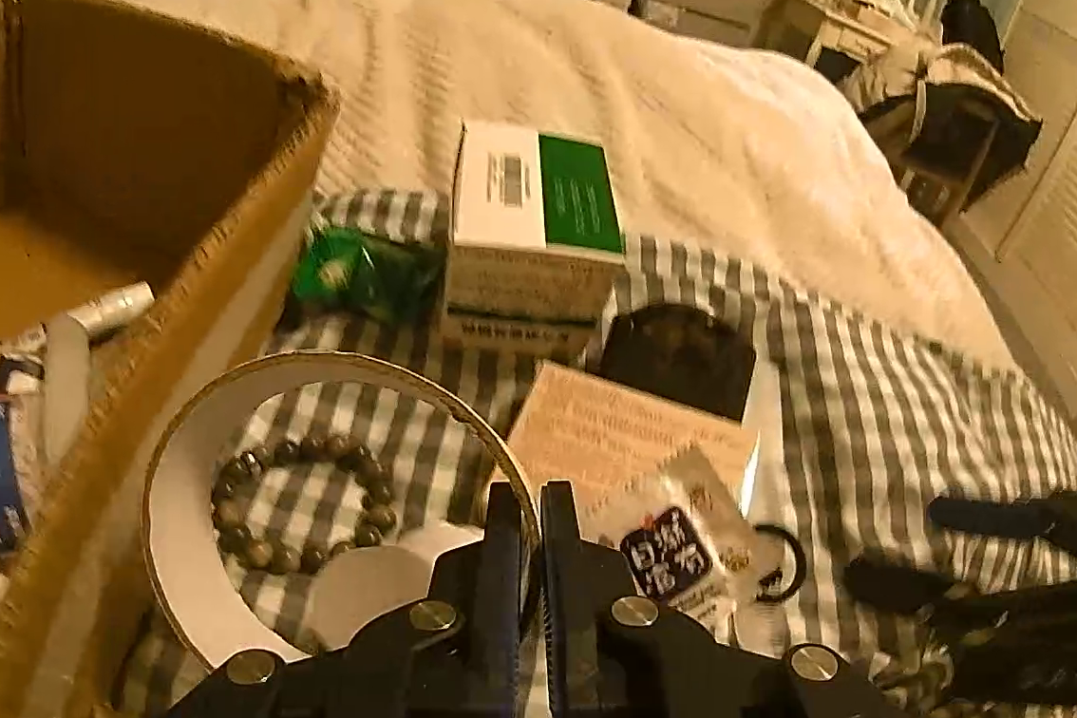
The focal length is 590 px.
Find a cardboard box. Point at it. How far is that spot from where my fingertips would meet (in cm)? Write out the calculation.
Where the fingertips would meet: at (522, 505), depth ~ 13.1 cm
Cardboard box: at (538, 247), depth ~ 23.9 cm
Forward = object depth - fingertip depth = 23.9 - 13.1 = 10.8 cm
Right of the fingertips ~ 0.6 cm
Down from the fingertips ~ -7.8 cm
Total distance = sqrt(forward**2 + right**2 + down**2) = sqrt(10.8**2 + 0.6**2 + (-7.8)**2) = 13.3 cm
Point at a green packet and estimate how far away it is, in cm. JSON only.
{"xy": [348, 269], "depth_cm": 28.7}
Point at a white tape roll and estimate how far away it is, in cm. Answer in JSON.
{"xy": [211, 620], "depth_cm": 12.5}
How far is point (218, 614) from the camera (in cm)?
12.8
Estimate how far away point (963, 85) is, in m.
1.13
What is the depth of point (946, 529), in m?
0.20
